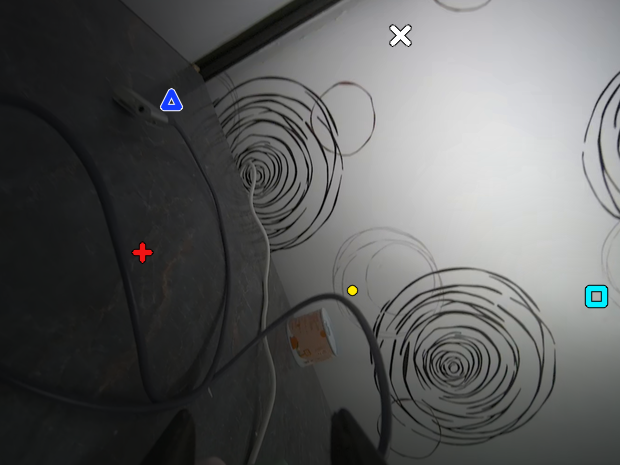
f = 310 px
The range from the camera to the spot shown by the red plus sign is 22 cm.
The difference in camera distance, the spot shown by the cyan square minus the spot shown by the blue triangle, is 23 cm.
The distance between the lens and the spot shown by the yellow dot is 63 cm.
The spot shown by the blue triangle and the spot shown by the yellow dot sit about 44 cm from each other.
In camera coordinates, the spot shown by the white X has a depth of 58 cm.
